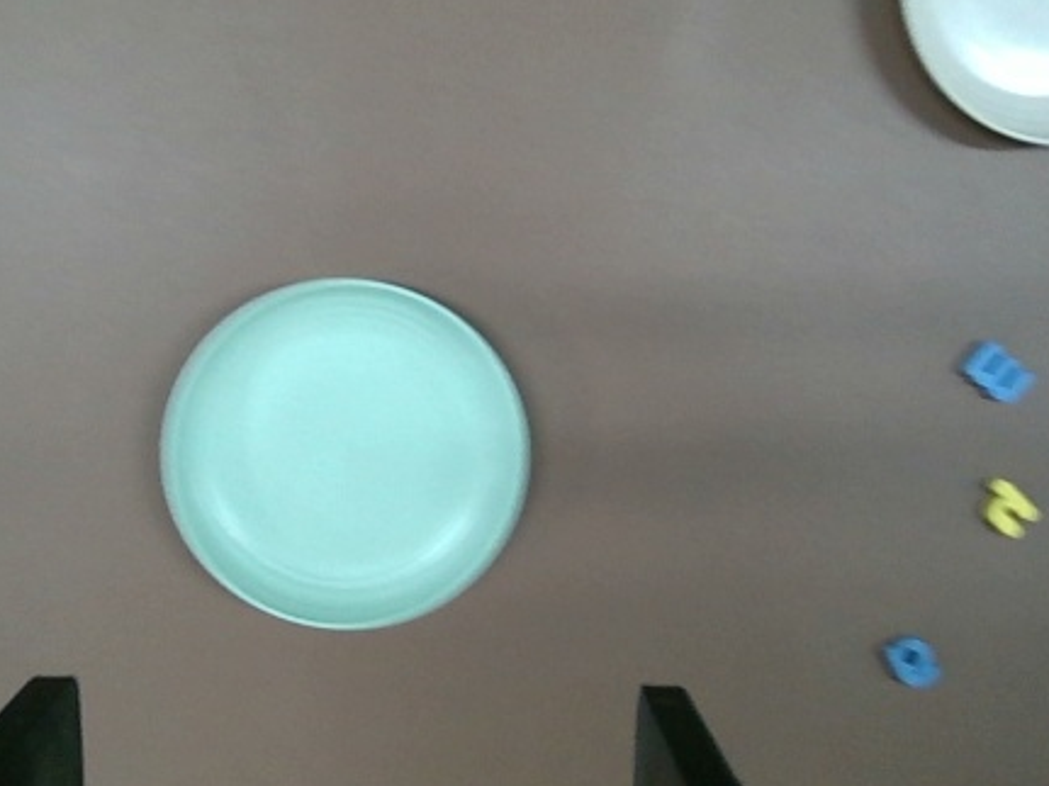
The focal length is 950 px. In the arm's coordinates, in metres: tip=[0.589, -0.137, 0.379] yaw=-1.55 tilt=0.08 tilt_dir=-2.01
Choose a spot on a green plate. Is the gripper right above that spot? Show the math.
Green plate: pixel (346, 427)
Where the gripper would land: (356, 403)
Offset right in the picture ≈ -0.005 m
Offset up in the picture ≈ -0.014 m
Picture right, in the arm's axes = (cos(yaw), sin(yaw)) = (cos(-1.55), sin(-1.55)) = (0.021, -1.000)
Picture up, in the arm's axes = (-sin(yaw), cos(yaw)) = (1.000, 0.021)
Move = offset right × picture right + offset up × picture up = -0.005 × (0.021, -1.000) + (-0.014) × (1.000, 0.021) = (-0.014, 0.005) m
Goal = tip + move = (0.589, -0.137) + (-0.014, 0.005) = (0.575, -0.132) m
Distance to move = √((-0.014)² + 0.005²) = 0.015 m
Lined up (within 0.02 m)? 0.015 < 0.02, so yes
